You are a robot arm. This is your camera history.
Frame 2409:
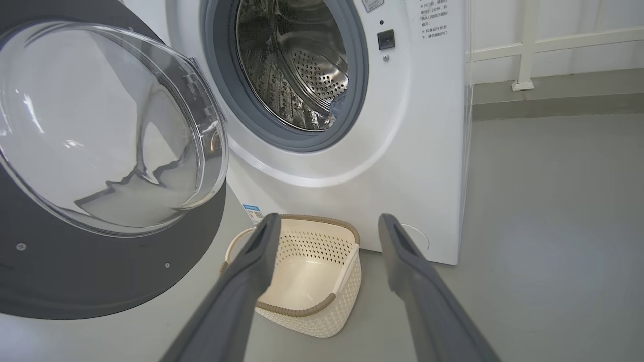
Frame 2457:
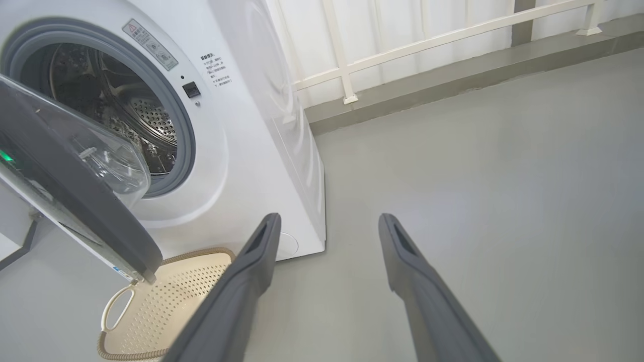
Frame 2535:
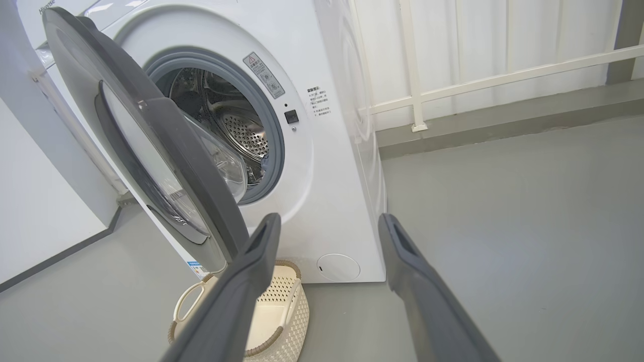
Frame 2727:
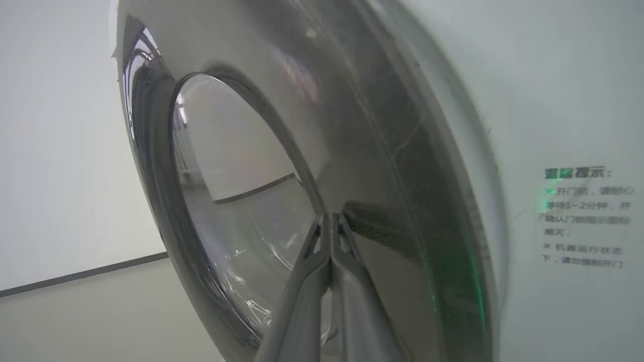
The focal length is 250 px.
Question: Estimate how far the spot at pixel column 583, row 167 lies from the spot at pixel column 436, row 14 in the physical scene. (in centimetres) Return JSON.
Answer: {"estimate_cm": 6.7}

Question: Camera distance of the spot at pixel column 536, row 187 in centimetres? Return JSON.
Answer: {"estimate_cm": 8.0}

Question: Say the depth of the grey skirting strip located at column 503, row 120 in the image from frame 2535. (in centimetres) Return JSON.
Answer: {"estimate_cm": 104.5}

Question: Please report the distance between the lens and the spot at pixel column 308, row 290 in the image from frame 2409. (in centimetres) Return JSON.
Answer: {"estimate_cm": 55.9}

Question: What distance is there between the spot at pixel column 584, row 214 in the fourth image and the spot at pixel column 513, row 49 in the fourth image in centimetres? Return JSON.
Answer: {"estimate_cm": 5.5}

